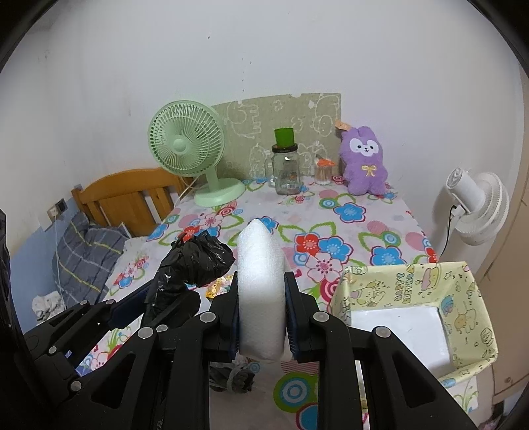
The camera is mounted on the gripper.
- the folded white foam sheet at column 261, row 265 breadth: 0.8 inches
